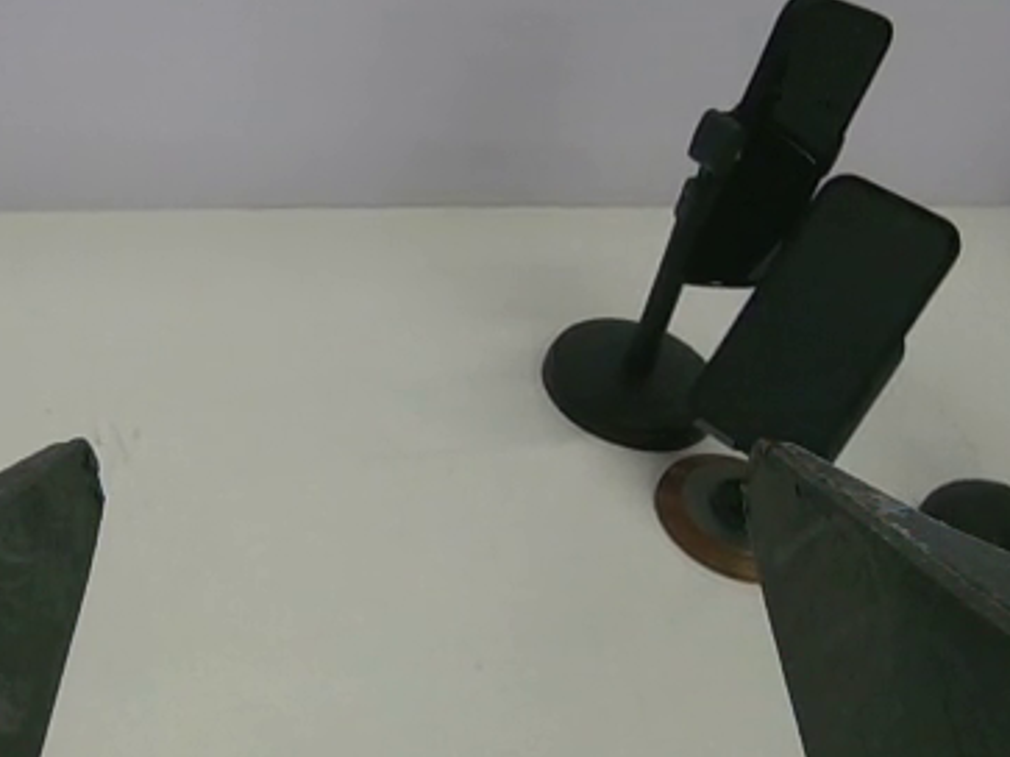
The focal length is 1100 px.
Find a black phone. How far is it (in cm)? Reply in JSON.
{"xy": [811, 349], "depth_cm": 55.2}
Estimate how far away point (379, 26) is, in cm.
72.9
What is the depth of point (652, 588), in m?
0.565
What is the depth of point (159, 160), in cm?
74.7
